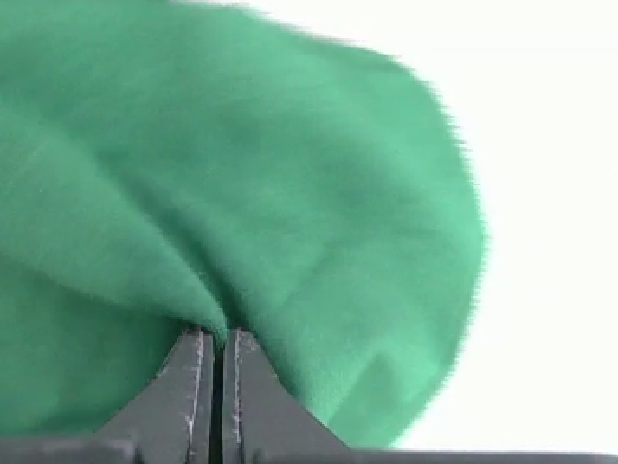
the spot at (426,321) depth value: 18.8 cm
depth excess of the spot at (463,160) over the spot at (57,359): 3.8 cm
camera proximity the spot at (385,19) vs the spot at (208,411): the spot at (208,411)
Distance (the spot at (19,276), the spot at (385,19)): 13.5 cm
depth of the spot at (104,35): 15.7 cm
camera range to the spot at (19,276): 15.8 cm
